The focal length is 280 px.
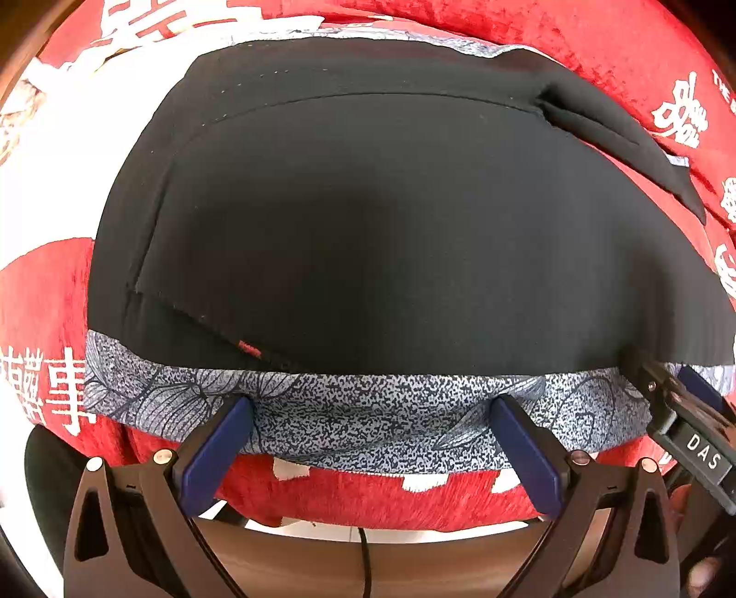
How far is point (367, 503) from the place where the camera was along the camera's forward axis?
116 millimetres

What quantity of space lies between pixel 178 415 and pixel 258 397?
0.149 ft

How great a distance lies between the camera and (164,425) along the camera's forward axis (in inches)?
3.97

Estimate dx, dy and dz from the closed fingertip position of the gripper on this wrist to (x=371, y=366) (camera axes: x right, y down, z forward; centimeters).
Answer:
(0.1, -1.6, -3.1)

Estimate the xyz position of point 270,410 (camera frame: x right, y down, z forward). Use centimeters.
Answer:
(-3.8, 3.8, 10.1)

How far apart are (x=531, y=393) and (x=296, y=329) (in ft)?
0.326

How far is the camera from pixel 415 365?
10.0cm

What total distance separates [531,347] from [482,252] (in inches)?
1.74

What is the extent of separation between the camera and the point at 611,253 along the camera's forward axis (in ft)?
0.370

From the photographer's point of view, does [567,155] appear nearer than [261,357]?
No

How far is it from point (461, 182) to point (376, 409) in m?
0.099

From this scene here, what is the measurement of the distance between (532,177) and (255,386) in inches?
6.21

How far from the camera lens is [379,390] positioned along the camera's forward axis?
97mm

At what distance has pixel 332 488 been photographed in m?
0.115

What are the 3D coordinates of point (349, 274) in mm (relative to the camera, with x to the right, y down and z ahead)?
(-8, -14, 104)

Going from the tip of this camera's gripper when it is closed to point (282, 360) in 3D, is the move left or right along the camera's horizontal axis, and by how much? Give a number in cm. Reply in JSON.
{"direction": "left", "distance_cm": 3.2}

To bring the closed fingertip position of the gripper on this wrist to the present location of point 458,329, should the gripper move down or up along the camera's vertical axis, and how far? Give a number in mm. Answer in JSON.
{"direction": "up", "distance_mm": 29}

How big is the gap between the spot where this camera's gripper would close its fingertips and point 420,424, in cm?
3.6

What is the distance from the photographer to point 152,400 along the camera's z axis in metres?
0.102

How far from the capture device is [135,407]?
10.1 centimetres

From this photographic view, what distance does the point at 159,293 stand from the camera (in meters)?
0.106

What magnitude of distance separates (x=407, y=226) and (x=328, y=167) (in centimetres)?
4.4

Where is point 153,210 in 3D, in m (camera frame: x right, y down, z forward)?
(-0.117, -0.056, 0.114)
